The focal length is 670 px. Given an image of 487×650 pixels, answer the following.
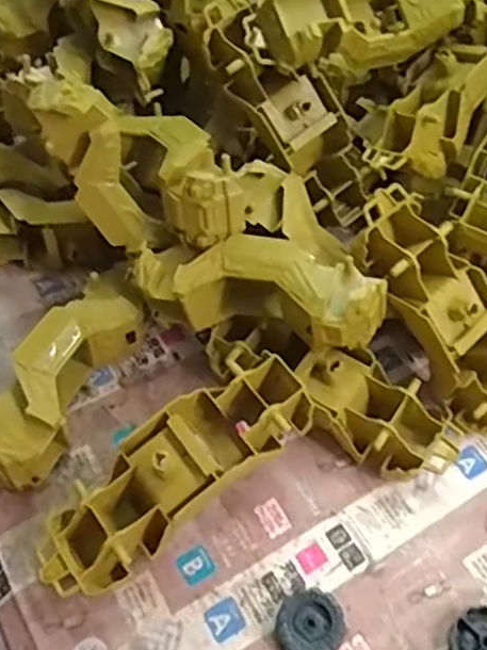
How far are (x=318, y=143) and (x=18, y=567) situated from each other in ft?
1.161

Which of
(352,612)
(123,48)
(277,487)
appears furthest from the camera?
(123,48)

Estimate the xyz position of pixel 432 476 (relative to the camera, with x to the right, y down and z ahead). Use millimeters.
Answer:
(126, 101, 445)

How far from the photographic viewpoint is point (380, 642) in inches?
15.37

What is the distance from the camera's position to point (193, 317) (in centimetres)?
45.1

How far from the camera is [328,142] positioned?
0.496 metres

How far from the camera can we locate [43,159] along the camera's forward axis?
54.1 cm

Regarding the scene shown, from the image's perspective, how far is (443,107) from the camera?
468 millimetres

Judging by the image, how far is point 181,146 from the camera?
0.450m

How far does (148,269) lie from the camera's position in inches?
17.41

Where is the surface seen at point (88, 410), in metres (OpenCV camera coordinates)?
(-0.108, 0.060, 0.480)

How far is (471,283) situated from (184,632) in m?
0.278

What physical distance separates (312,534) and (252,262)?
0.178 metres

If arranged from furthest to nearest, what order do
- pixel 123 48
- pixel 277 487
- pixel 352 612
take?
pixel 123 48, pixel 277 487, pixel 352 612

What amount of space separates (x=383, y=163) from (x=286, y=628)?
0.309m

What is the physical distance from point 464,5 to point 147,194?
0.867 feet

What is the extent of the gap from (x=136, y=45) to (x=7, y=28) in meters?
0.119

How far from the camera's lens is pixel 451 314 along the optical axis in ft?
1.393

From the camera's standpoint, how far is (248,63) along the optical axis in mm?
455

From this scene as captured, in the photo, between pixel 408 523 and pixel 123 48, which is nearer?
pixel 408 523

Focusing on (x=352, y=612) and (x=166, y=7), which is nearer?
(x=352, y=612)

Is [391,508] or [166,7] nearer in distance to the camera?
[391,508]

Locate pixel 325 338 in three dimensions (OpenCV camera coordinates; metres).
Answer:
(0.052, 0.008, 0.424)
